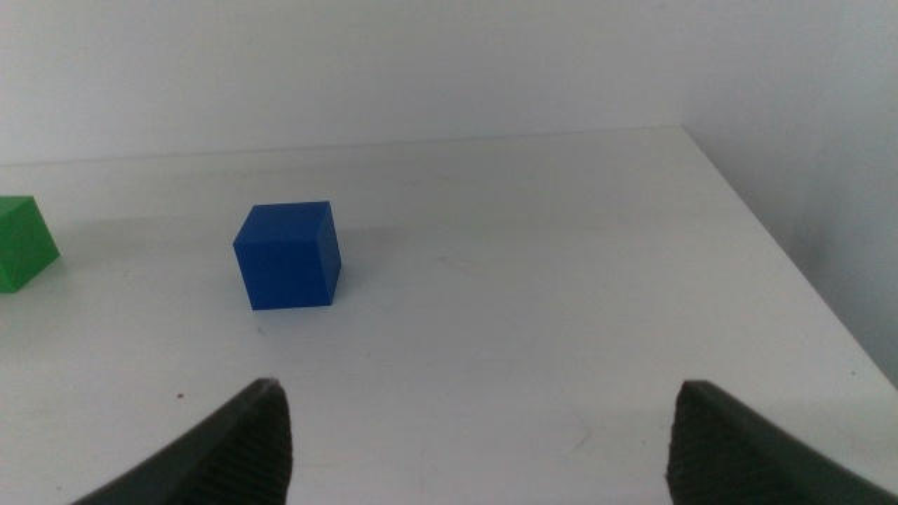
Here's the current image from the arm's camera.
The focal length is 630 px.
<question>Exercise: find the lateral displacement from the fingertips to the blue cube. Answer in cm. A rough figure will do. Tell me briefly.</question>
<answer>11 cm to the left.</answer>
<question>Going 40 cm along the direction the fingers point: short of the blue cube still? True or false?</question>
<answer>False</answer>
